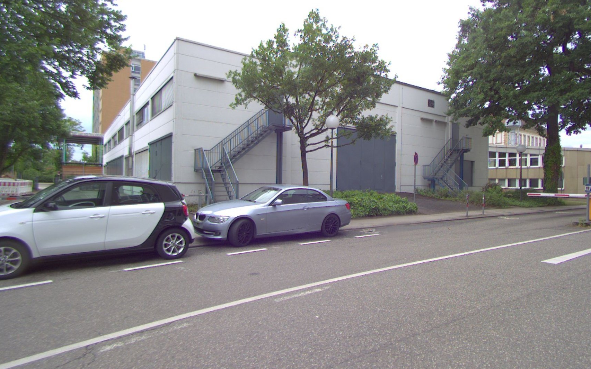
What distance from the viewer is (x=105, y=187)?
623 centimetres

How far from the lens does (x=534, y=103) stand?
2022 cm

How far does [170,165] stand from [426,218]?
38.7 feet

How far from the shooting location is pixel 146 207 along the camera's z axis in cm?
645

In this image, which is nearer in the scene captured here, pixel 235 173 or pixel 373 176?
pixel 235 173

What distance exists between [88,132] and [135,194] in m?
67.1

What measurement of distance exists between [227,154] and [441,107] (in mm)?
20132

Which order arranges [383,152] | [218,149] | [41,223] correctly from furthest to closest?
1. [383,152]
2. [218,149]
3. [41,223]

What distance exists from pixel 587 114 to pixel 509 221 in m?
21.2

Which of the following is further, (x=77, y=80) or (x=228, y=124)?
(x=228, y=124)

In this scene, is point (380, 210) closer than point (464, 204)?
Yes

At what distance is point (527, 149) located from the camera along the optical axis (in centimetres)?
4049

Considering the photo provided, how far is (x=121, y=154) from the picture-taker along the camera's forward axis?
32.3 metres

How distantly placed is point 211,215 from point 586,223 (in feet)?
42.3

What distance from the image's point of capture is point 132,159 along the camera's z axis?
27.1 m

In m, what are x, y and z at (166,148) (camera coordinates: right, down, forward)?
(-6.53, -1.77, 17.51)

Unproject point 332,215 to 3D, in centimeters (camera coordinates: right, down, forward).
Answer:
(109, 85, 989)

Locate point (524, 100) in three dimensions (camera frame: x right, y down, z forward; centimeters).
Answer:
(1403, -494, 2037)

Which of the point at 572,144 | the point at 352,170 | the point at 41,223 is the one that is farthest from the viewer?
the point at 572,144

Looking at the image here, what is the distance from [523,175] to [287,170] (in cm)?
3513

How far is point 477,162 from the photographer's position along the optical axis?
31.4 m

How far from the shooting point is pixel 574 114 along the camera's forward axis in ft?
82.1

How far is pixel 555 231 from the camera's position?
10.0 meters
